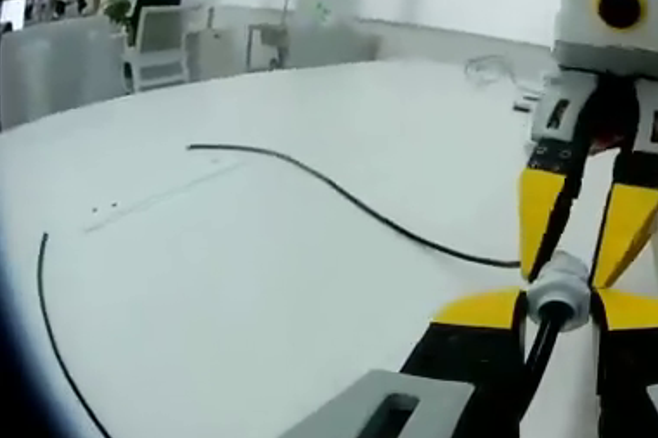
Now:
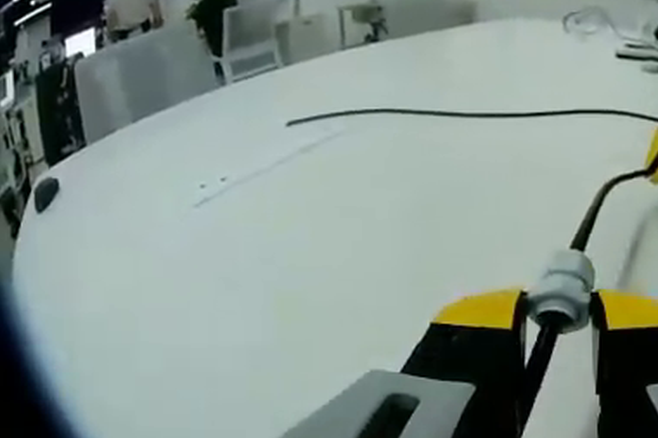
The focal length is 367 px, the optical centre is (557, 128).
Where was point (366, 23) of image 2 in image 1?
[273, 46]
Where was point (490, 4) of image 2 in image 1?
[396, 41]
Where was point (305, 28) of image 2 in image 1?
[215, 42]
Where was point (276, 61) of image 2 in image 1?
[183, 73]
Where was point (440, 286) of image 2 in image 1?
[325, 350]
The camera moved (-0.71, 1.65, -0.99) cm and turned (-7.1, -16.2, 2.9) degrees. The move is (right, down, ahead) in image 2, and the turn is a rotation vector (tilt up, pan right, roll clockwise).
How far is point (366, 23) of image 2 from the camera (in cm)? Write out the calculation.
In image 1: (273, 46)
Lens distortion: too large to triangulate
Estimated depth ~ 269.0 cm
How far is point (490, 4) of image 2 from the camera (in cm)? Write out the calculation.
In image 1: (396, 41)
Lens distortion: too large to triangulate
Estimated depth ~ 258.7 cm
